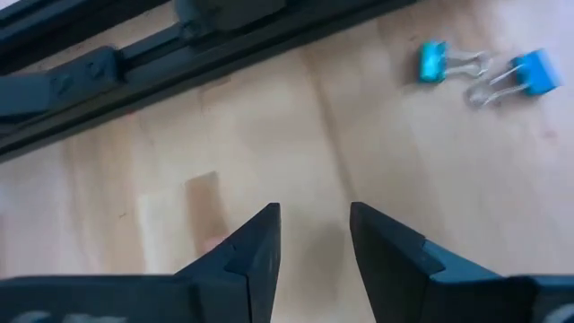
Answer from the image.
1. Is the blue binder clip at 439,56 to the gripper's left or to its right?
right
2. How far must the end effector move forward until its tips are level with the blue binder clip at 439,56 in inches?
1.1
3. If I want the jaws centered on the blue binder clip at 439,56 vertically in the wrist view, how far up or down do I go in inches?
2.2 up
